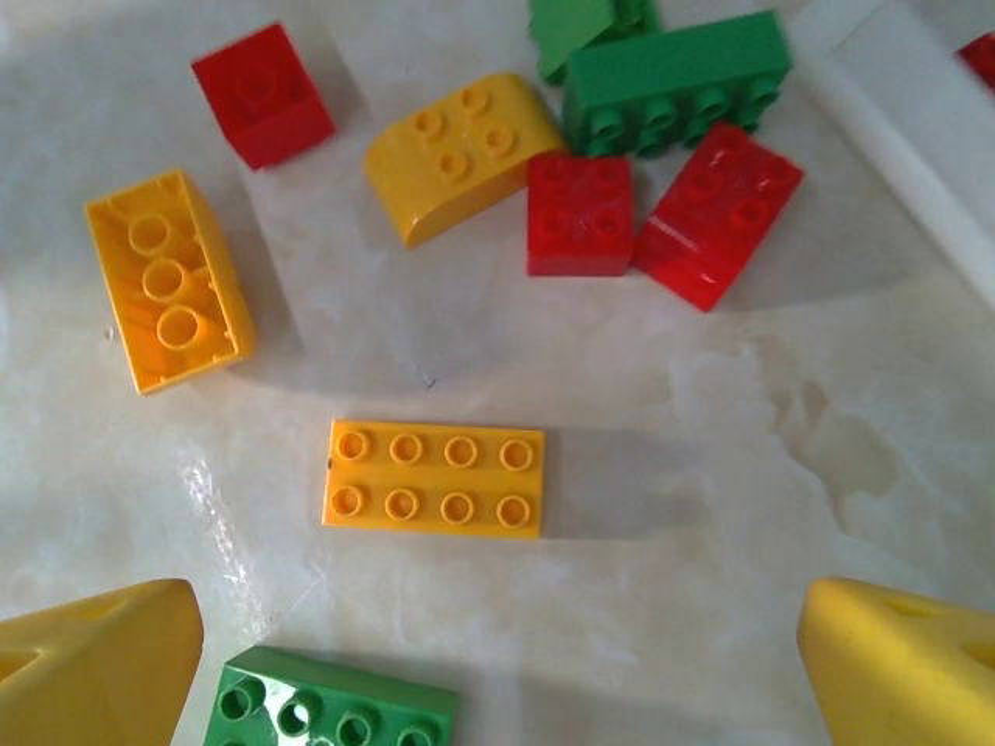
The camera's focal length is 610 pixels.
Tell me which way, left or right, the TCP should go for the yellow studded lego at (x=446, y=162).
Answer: Left.
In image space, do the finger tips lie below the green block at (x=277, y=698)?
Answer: No.
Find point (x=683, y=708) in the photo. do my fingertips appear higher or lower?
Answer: Higher.
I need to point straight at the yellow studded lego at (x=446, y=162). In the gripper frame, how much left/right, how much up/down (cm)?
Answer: Left by 2 cm / up by 5 cm.
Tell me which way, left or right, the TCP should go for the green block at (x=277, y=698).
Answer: Left.
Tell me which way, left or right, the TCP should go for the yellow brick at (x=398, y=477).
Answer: Left.
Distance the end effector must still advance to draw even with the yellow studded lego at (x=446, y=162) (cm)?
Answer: 13 cm.
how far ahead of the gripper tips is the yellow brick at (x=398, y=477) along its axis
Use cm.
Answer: 8 cm.
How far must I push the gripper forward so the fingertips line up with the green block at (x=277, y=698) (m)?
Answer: 0.04 m.
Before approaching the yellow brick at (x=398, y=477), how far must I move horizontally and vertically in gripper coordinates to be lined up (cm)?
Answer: Left by 3 cm / down by 3 cm.
